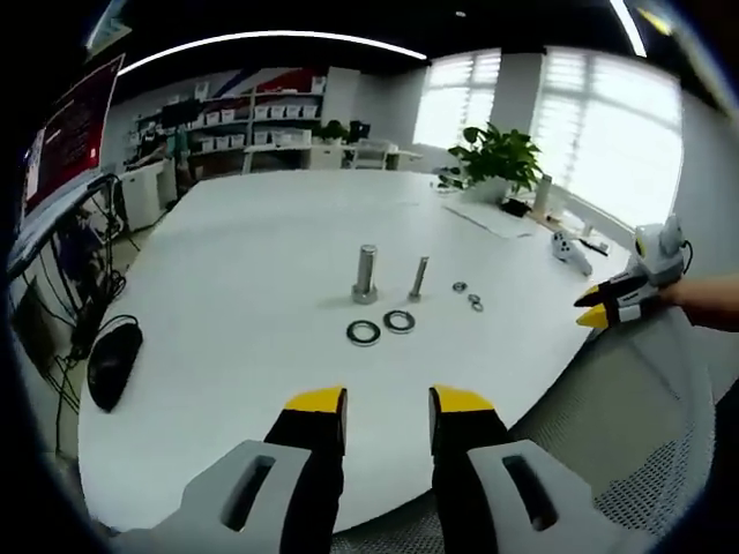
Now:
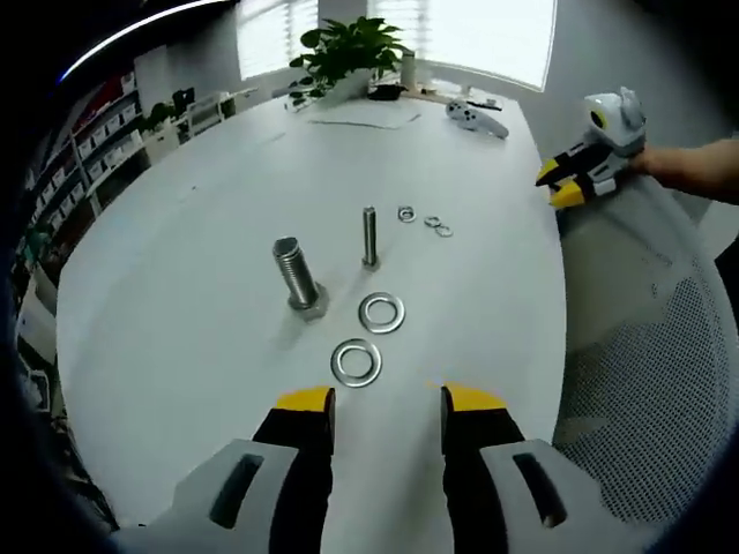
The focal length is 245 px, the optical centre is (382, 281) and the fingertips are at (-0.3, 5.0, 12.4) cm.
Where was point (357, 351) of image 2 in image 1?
[368, 329]
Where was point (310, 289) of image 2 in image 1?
[367, 282]
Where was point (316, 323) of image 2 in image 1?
[358, 306]
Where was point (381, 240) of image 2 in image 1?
[429, 288]
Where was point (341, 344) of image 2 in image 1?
[363, 321]
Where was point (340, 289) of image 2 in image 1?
[387, 299]
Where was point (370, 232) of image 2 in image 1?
[419, 273]
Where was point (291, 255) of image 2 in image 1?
[370, 252]
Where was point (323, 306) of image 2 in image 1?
[370, 300]
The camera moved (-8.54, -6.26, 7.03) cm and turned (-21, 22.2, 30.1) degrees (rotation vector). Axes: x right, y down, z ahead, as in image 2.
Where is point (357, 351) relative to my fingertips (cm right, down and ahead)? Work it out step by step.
In image 1: (368, 329)
Lens distortion: small
Corrected for the turn = (368, 329) rotated by (21, -22.2, -30.1) degrees = (275, 269)
Parallax in x = 275 - 357 = -82 px
Pixels from centre = 275 - 382 = -107 px
Depth = (focal length * move right - pixels from centre * move ahead) / parallax = (245 * (-8.54) - (-107) * 7.03) / (-82) = (-2092.3 - (-752.21)) / (-82) = -1340.09 / (-82) = 16.3 cm
Right of the camera ≈ -1.7 cm
Down from the camera ≈ 4.9 cm
Offset = (right, down, depth) - fingertips = (-1.7, 4.9, 16.3) - (-0.3, 5.0, 12.4) = (-1.4, -0.1, 3.9) cm
Between the fingers? no
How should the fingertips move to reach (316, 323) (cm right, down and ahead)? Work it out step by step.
In image 1: (358, 306)
Lens distortion: small
Corrected for the turn = (358, 306) rotated by (21, -22.2, -30.1) degrees = (249, 253)
Parallax in y = 253 - 323 = -70 px
Pixels from centre = 253 - 281 = -28 px
Depth = (focal length * move down - pixels from centre * move ahead) / parallax = (245 * (-6.26) - (-28) * 7.03) / (-70) = (-1533.7 - (-196.84)) / (-70) = -1336.86 / (-70) = 19.1 cm
Right of the camera ≈ -5.3 cm
Down from the camera ≈ 3.4 cm
Offset = (right, down, depth) - fingertips = (-5.3, 3.4, 19.1) - (-0.3, 5.0, 12.4) = (-5.0, -1.6, 6.7) cm
Between the fingers? no
